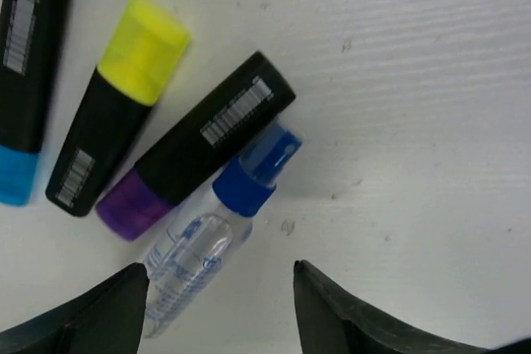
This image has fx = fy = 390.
If a person has spotted the blue-capped highlighter seen at (x=33, y=14), is looking leftward in the picture the right advice for finding the yellow-capped highlighter seen at (x=149, y=41)?
No
Which way could the yellow-capped highlighter seen at (x=149, y=41) slide in the image and risk hitting the blue-capped highlighter seen at (x=33, y=14), right or left?
Left
